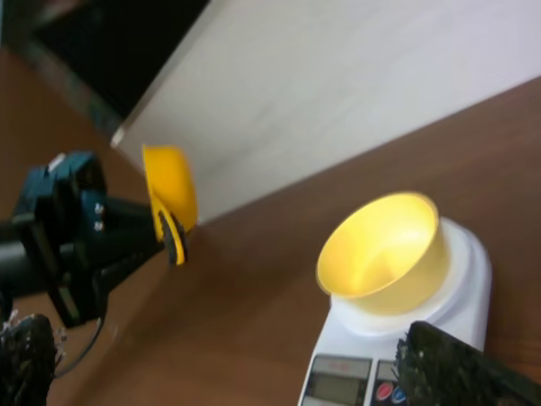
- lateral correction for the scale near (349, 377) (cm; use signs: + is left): -10.2
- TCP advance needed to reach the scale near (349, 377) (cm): 15.6
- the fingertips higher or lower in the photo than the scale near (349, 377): higher
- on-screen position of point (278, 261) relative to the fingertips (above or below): above
